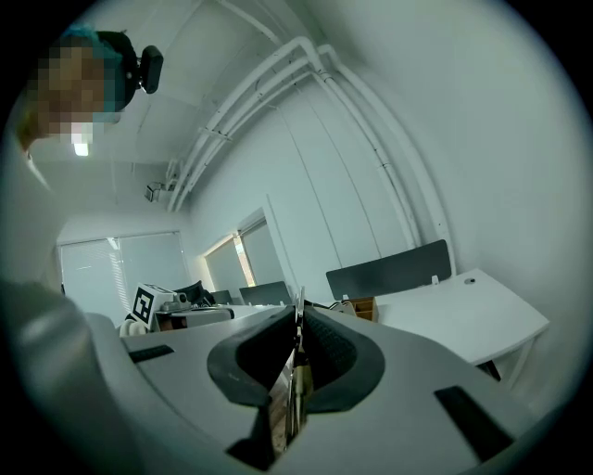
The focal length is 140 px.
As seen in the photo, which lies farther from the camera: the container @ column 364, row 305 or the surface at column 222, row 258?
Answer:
The surface at column 222, row 258, by depth.
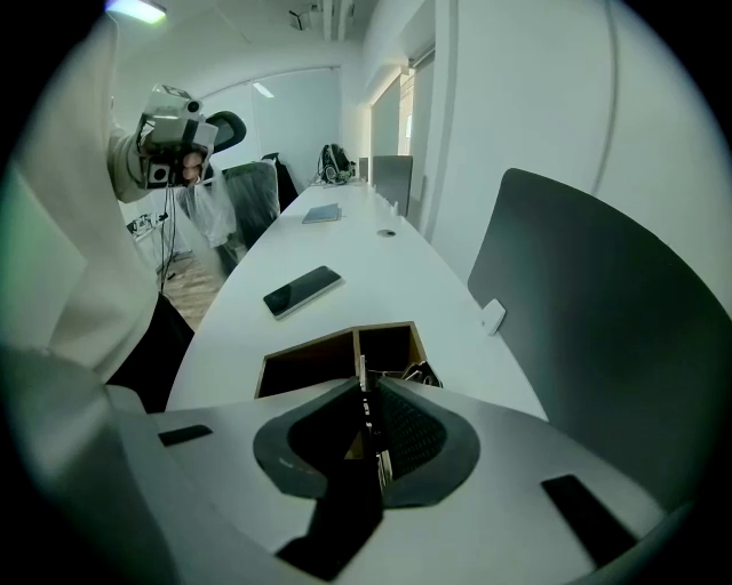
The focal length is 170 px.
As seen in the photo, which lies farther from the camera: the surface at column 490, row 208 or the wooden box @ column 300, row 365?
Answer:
The surface at column 490, row 208, by depth.
